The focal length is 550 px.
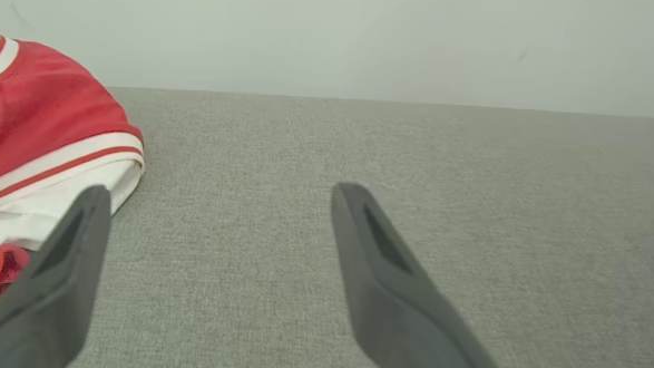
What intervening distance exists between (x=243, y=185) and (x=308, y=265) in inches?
3.09

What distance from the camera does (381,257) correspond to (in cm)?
9.1

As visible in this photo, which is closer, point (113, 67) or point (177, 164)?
point (177, 164)

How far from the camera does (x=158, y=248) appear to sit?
275mm

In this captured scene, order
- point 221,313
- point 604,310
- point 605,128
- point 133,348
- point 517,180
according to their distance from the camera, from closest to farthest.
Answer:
point 133,348, point 221,313, point 604,310, point 517,180, point 605,128

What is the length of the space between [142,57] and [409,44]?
310 millimetres

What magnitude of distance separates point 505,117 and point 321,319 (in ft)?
0.97

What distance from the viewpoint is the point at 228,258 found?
27.6 centimetres

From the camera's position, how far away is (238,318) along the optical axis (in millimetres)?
245

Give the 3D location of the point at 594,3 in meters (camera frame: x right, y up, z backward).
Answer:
(0.283, 0.195, -0.645)

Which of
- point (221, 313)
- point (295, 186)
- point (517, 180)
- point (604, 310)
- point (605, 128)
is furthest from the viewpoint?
point (605, 128)

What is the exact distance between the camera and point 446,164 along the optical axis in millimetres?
383

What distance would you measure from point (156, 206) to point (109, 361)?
0.351ft

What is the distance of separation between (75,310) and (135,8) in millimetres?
585

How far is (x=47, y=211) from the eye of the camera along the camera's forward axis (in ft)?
0.84

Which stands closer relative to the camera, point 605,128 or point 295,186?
point 295,186

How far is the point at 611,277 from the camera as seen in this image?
0.30 meters

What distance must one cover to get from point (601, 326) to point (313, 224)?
0.14 metres

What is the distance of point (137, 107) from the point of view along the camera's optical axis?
42.5cm

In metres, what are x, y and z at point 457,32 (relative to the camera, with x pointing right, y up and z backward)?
(0.141, 0.169, -0.645)

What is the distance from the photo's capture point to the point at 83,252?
0.08 m

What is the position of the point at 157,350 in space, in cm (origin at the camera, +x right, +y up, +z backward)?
(-7.3, -7.3, -22.5)

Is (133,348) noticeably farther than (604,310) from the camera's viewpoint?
No
